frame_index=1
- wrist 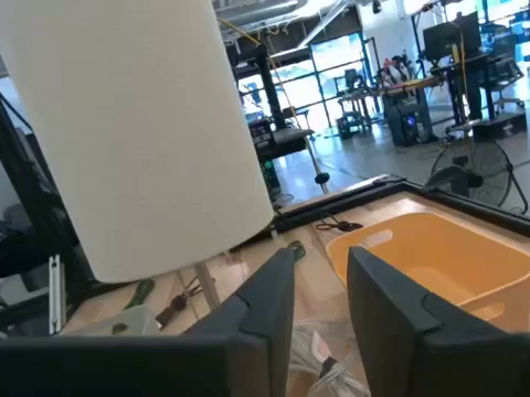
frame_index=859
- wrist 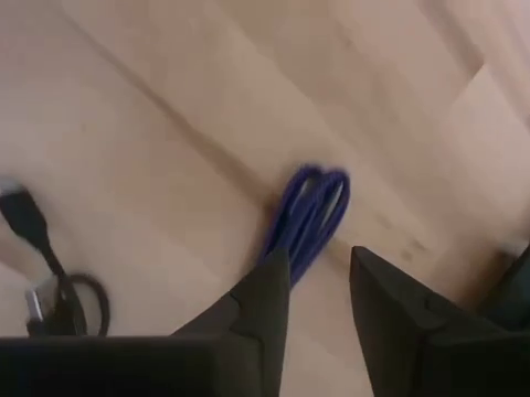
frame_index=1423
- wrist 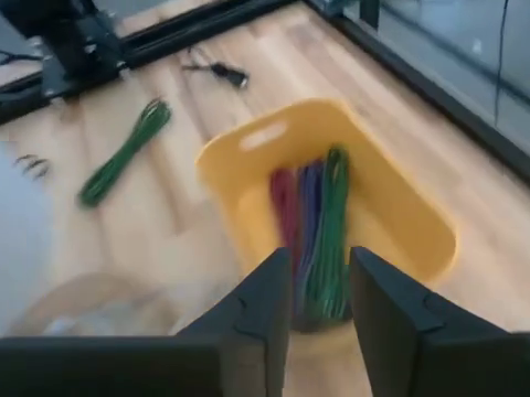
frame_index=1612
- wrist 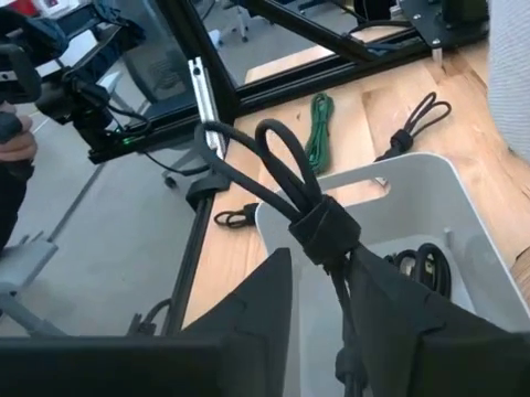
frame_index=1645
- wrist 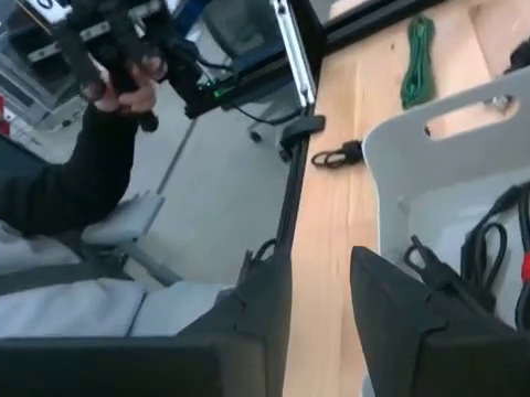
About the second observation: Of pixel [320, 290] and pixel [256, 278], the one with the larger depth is pixel [320, 290].
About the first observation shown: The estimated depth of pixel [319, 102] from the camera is 461.3 cm.
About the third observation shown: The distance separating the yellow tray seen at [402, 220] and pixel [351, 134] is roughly 8.9 cm.
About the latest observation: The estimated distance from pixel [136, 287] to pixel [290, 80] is 48.7 cm.
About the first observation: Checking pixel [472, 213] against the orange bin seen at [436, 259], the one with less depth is the orange bin seen at [436, 259].
